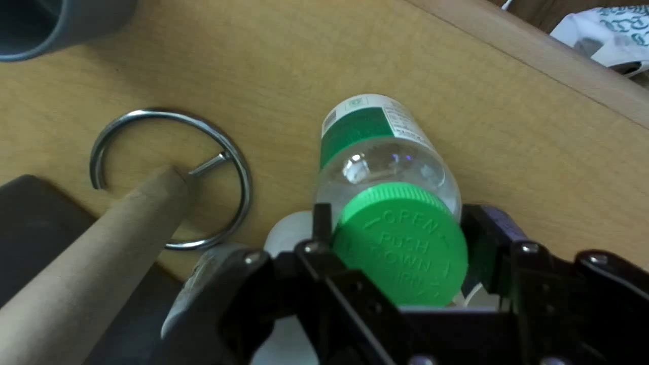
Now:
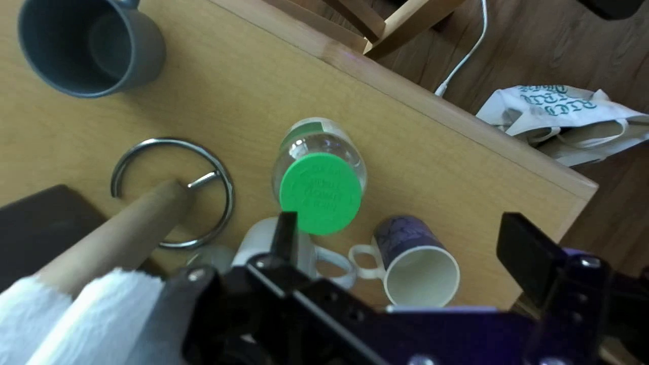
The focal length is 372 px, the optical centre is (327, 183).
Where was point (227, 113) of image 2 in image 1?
[235, 71]
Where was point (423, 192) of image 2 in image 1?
[509, 173]
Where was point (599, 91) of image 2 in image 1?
out of view
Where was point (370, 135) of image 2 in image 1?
[440, 95]
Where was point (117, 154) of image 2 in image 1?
[93, 133]
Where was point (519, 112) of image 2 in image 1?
[598, 43]
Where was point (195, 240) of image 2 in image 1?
[206, 239]
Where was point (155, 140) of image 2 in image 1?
[139, 112]
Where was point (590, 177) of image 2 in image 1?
out of view
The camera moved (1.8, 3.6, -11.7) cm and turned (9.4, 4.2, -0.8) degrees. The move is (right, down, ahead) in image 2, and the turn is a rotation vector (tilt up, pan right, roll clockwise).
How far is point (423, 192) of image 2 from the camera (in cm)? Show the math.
In image 1: (509, 173)
Lens distortion: small
Corrected for the turn = (509, 173) rotated by (-9.4, -4.2, 0.8) degrees = (478, 236)
Disparity in x = 478 - 423 = 55 px
Pixels from centre = 478 - 327 = 151 px
Depth = (focal length * move right - pixels from centre * move ahead) / disparity = (372 * 1.8 - 151 * (-11.7)) / 55 = (669.6 - (-1766.7)) / 55 = 2436.3 / 55 = 44.3 cm
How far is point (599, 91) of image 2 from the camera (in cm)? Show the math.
In image 1: out of view, so can't triangulate
Depth by eye ~ 109.2 cm
